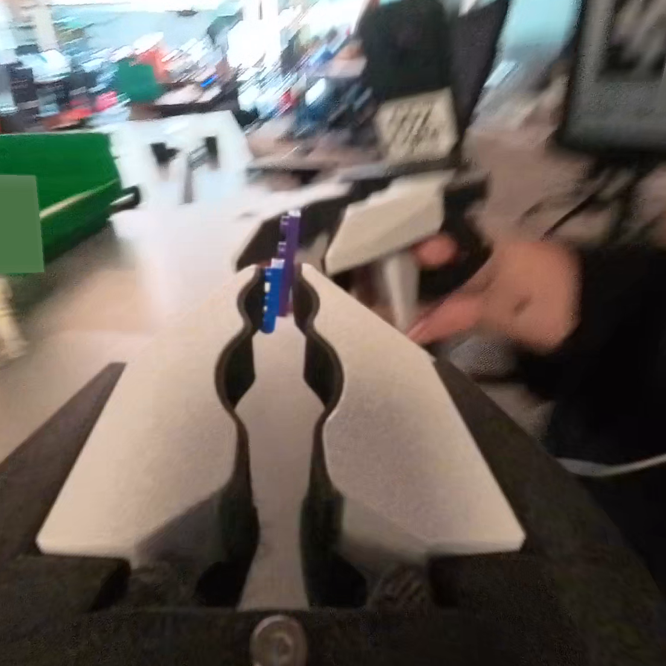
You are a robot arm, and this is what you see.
The small blue-and-purple lego assembly located at 281,278 is at a depth of 0.140 meters.
From where the picture was taken, pixel 93,519 is about 0.064 meters away.
Pixel 584,502 and the small blue-and-purple lego assembly located at 281,278 sit about 0.092 meters from each other.
